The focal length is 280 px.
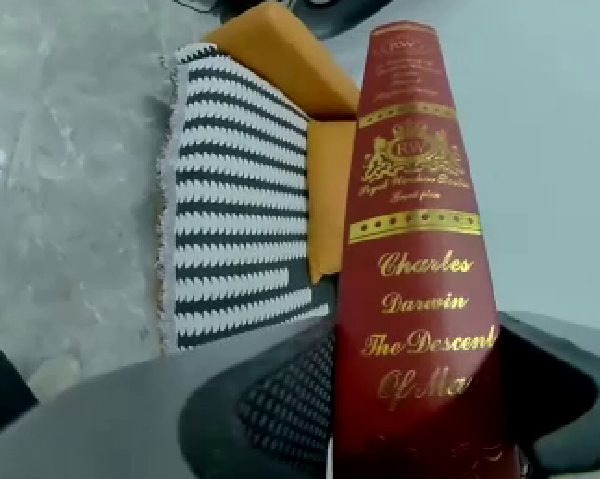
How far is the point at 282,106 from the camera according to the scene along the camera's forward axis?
80.8 centimetres

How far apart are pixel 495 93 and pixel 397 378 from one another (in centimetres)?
111.2

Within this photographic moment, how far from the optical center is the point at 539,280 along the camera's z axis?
68.0 centimetres

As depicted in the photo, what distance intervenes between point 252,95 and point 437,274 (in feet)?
2.54

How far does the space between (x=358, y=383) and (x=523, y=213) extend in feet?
3.10

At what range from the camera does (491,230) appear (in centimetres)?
77.6

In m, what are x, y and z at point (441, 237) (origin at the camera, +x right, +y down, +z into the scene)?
(0.042, 0.001, 0.078)

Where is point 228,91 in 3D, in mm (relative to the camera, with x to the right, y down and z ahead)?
(-196, -352, 663)

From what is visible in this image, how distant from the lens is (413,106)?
0.303ft

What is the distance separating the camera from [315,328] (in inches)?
3.39

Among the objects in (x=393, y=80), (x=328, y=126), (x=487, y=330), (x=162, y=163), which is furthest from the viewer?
(x=328, y=126)

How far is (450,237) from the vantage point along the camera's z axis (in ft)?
0.25

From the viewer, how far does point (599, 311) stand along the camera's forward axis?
1.827ft

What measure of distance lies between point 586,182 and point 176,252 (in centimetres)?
116.6

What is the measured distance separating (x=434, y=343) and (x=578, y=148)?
3.437 ft

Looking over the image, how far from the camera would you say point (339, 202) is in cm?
81.4

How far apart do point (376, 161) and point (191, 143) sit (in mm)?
619

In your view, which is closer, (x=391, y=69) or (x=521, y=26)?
(x=391, y=69)

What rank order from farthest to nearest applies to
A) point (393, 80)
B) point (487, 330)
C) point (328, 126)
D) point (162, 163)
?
point (328, 126)
point (162, 163)
point (393, 80)
point (487, 330)

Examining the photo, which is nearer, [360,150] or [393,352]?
[393,352]

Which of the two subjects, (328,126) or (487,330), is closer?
(487,330)

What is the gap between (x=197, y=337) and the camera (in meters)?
0.60

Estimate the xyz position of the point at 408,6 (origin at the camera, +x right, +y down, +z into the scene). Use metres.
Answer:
(0.423, -1.093, 0.959)
